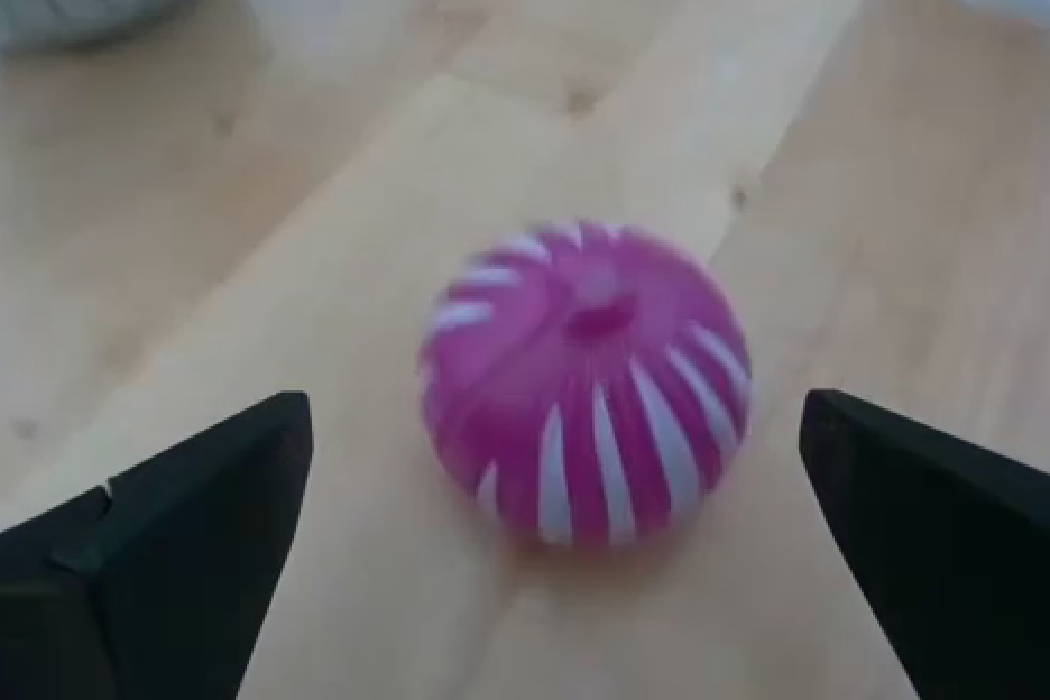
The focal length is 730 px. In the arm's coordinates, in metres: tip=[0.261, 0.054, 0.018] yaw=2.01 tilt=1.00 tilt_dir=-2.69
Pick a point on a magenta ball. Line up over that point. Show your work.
Magenta ball: pixel (586, 380)
Where the gripper would land: (564, 429)
Error right in the picture ≈ 0.003 m
Error up in the picture ≈ 0.003 m
Picture right, in the arm's axes = (cos(yaw), sin(yaw)) = (cos(2.01), sin(2.01)) = (-0.425, 0.905)
Picture up, in the arm's axes = (-sin(yaw), cos(yaw)) = (-0.905, -0.425)
Move = error right · picture right + error up · picture up = 0.003 · (-0.425, 0.905) + 0.003 · (-0.905, -0.425) = (-0.004, 0.001) m
Target = tip + move = (0.261, 0.054) + (-0.004, 0.001) = (0.257, 0.055) m
Distance to move = √((-0.004)² + 0.001²) = 0.004 m
Already lined up (within 0.02 m)? 0.004 < 0.02, so yes
